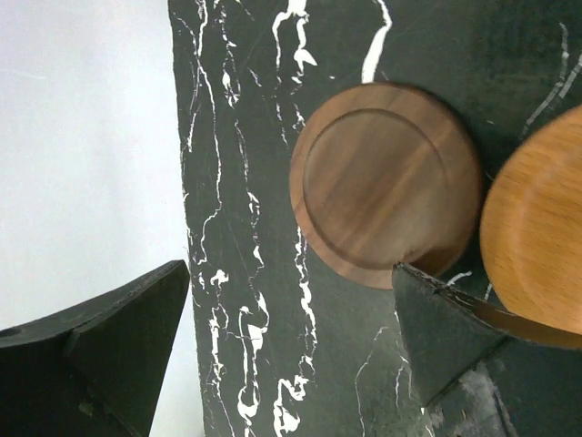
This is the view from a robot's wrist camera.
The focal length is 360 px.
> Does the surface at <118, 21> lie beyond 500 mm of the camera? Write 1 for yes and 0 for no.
0
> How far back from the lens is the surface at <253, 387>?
approximately 260 mm
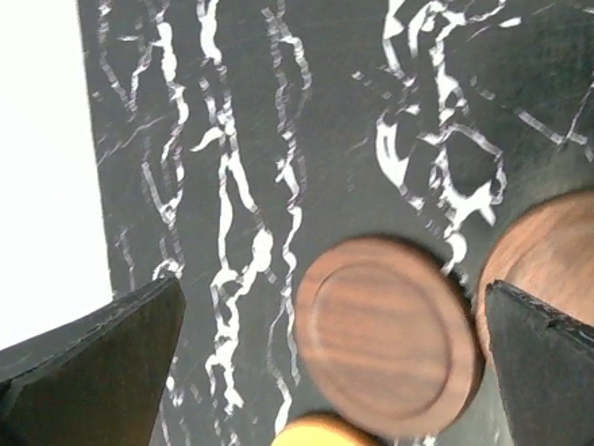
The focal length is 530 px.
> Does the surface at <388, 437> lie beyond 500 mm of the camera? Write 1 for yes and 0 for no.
0
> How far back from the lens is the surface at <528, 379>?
approximately 109 mm
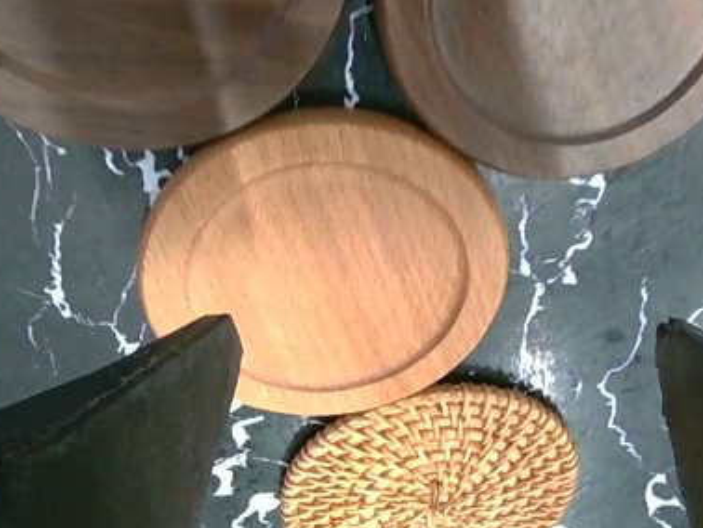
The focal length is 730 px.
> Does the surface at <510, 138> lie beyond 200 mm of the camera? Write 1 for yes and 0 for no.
0
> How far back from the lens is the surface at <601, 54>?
approximately 153 mm
